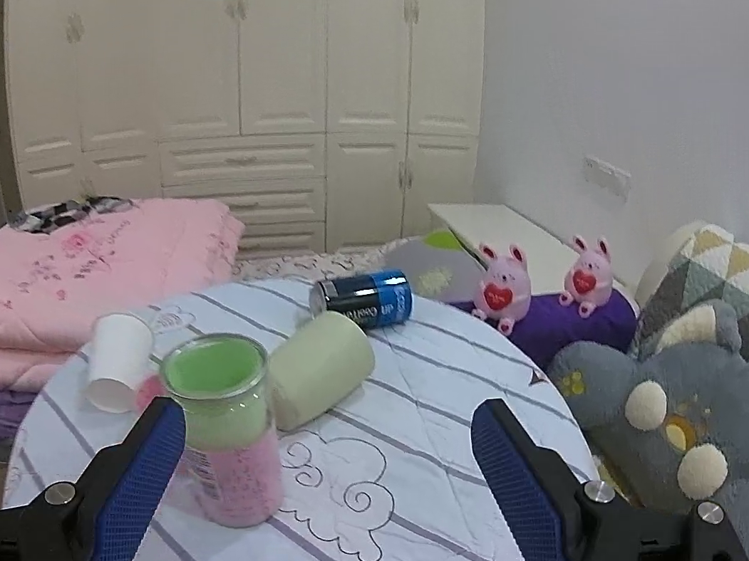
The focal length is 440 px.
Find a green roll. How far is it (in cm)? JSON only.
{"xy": [319, 366], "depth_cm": 37.2}
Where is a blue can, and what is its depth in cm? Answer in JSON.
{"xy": [378, 298], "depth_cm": 49.3}
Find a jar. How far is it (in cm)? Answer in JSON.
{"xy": [217, 375], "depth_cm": 27.6}
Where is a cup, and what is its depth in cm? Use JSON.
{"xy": [121, 337], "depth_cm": 39.4}
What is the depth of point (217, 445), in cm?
23.9
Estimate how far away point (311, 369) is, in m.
0.368
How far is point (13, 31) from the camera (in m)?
1.436
